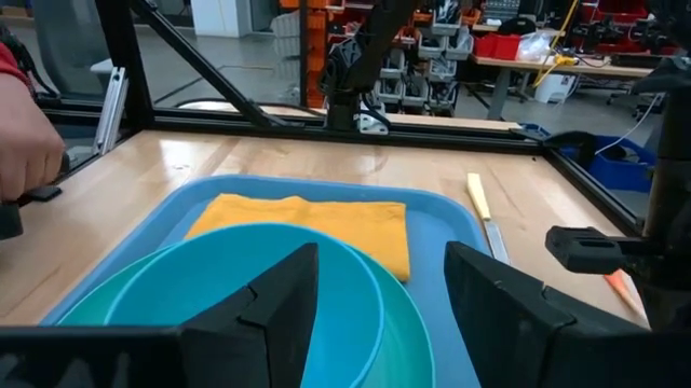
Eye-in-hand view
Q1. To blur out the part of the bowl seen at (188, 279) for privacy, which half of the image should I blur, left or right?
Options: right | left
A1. left

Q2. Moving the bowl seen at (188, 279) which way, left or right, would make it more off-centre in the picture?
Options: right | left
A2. left

